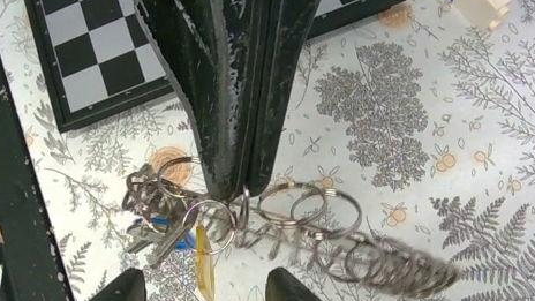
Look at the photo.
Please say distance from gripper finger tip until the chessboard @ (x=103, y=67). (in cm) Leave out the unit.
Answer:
34.2
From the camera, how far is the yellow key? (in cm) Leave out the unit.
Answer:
39.9
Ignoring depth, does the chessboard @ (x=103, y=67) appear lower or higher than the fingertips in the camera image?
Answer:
higher
